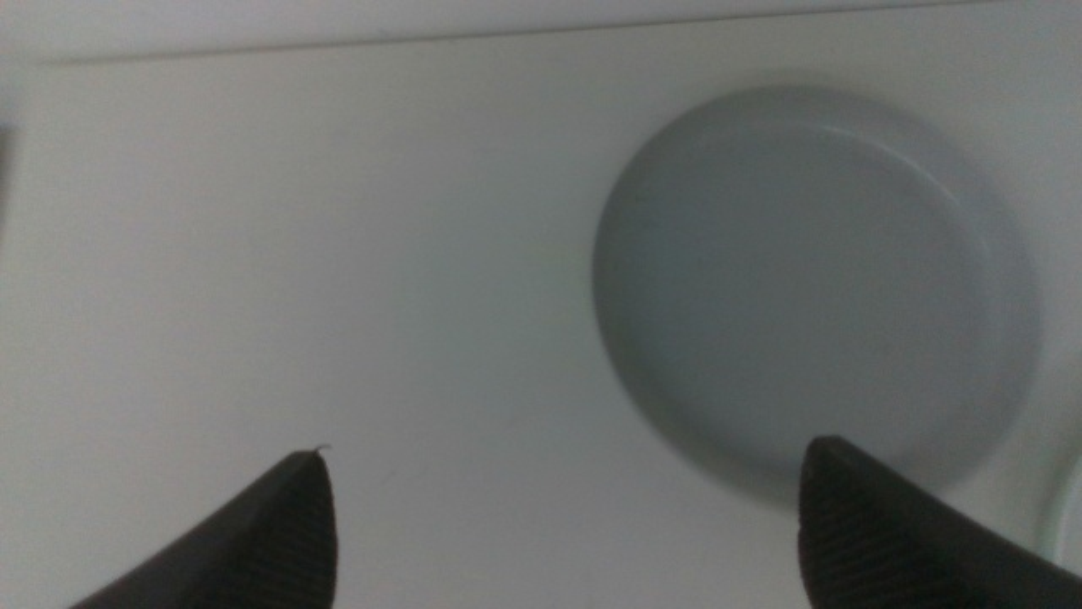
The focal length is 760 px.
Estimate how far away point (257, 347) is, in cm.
33.2
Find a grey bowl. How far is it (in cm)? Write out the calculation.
Location: (812, 288)
Edge pixels: (597, 314), (1034, 267)
Span in the image = sqrt((1034 - 597)^2 + (314 - 267)^2) = 440 px
True span ≈ 20.0 cm
Depth = focal length * true span / span in the image = 760 * 20.0 / 440 = 34.5 cm
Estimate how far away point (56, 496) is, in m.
0.31
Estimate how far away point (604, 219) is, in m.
0.34
